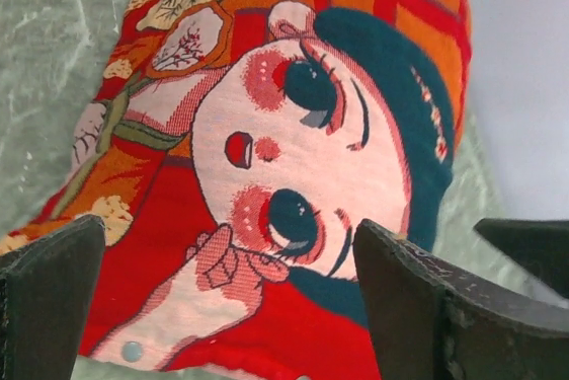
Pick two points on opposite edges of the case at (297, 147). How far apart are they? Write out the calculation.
Actual span ≈ 33.0 cm
Edge pixels: (91, 102), (450, 181)
Span in pixels = √((450 - 91)² + (181 - 102)²) = 368 px
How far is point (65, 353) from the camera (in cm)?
11.7
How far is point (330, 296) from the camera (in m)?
0.312
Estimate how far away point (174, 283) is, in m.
0.292
